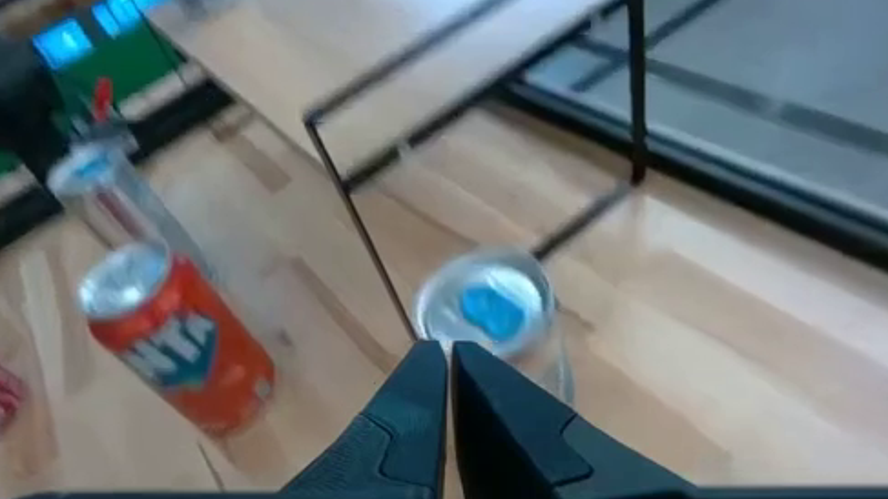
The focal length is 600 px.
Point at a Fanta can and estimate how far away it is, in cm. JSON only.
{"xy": [163, 321], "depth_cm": 30.8}
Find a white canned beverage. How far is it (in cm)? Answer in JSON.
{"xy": [484, 305], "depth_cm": 21.5}
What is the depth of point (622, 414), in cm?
31.2
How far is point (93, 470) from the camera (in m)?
0.40
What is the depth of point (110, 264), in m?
0.33
